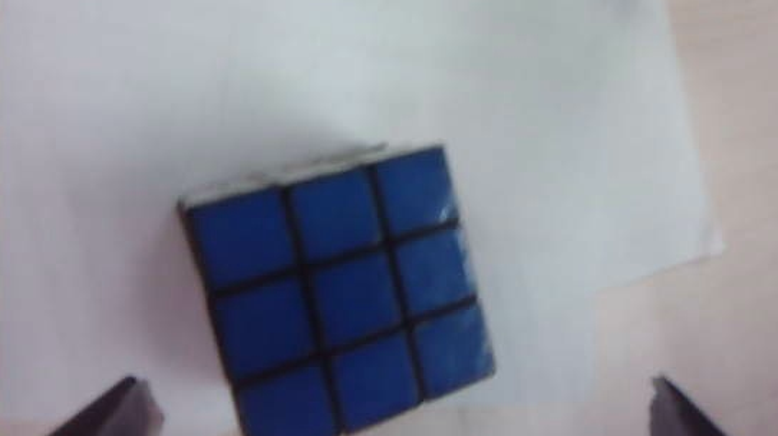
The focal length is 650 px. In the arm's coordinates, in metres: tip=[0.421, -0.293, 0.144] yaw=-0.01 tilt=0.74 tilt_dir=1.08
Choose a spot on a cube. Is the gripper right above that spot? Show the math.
Cube: at (336, 268)
Spot straight below the gripper: (326, 332)
Offset right in the image: about 0.001 m
Offset up in the image: about 0.014 m
Image right, in the arm's axes = (cos(yaw), sin(yaw)) = (cos(-0.01), sin(-0.01)) = (1.000, -0.010)
Image up, in the arm's axes = (-sin(yaw), cos(yaw)) = (0.010, 1.000)
Move = offset right * image right + offset up * image up = 0.001 * (1.000, -0.010) + 0.014 * (0.010, 1.000) = (0.001, 0.014) m
New position = tip + move = (0.421, -0.293) + (0.001, 0.014) = (0.422, -0.279) m
Length of the move = sqrt(0.001^2 + 0.014^2) = 0.014 m
Lined up (within 0.02 m)? 0.014 < 0.02, so yes
